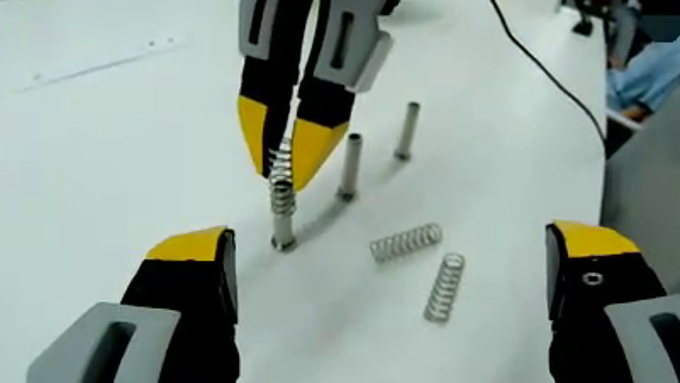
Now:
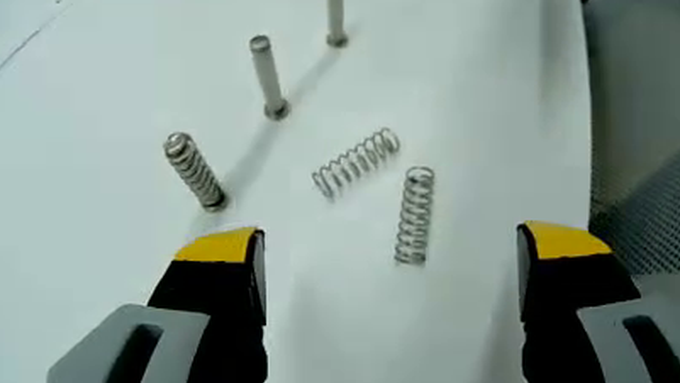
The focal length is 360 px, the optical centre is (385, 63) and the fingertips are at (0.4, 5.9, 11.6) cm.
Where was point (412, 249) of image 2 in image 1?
[438, 313]
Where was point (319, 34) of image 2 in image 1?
[389, 146]
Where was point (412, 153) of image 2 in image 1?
[451, 245]
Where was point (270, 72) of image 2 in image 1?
[354, 163]
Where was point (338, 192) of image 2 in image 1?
[387, 263]
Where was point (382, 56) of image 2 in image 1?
[437, 174]
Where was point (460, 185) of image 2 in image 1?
[483, 274]
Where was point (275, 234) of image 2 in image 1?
[329, 284]
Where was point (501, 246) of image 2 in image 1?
[508, 322]
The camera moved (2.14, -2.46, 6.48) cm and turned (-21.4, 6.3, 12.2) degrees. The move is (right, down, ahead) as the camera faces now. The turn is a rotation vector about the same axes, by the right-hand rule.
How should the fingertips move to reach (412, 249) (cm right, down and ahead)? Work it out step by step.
Same point in image 1: (438, 313)
Lens distortion: too large to triangulate
Depth by eye ≈ 16.6 cm
Right of the camera ≈ 1.4 cm
Down from the camera ≈ 9.5 cm
From the fingertips = (right, down, depth) − fingertips = (1.4, 9.5, 16.6) − (0.4, 5.9, 11.6) = (1.0, 3.6, 5.0) cm
Between the fingers? no
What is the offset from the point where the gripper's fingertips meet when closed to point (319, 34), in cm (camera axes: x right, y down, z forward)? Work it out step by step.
Same point in image 1: (389, 146)
Lens distortion: small
Corrected for the turn = (389, 146) rotated by (21.4, -6.3, -12.2) degrees = (352, 12)
Disparity in x = 352 − 319 = 33 px
Pixels from centre = 352 − 385 = -33 px
Depth = (focal length × move right − pixels from centre × move ahead) ÷ disparity = (360 × 2.14 − (-33) × 6.48) ÷ 33 = (770.4 − (-213.84)) ÷ 33 = 984.24 ÷ 33 = 29.8 cm
Right of the camera = (x − centre x) × depth ÷ focal length = (319 − 385) × 29.8 ÷ 360 = -5.5 cm
Down from the camera = (y − centre y) × depth ÷ focal length = (34 − 63) × 29.8 ÷ 360 = -2.4 cm
From the fingertips = (right, down, depth) − fingertips = (-5.5, -2.4, 29.8) − (0.4, 5.9, 11.6) = (-5.9, -8.3, 18.2) cm
Between the fingers? no
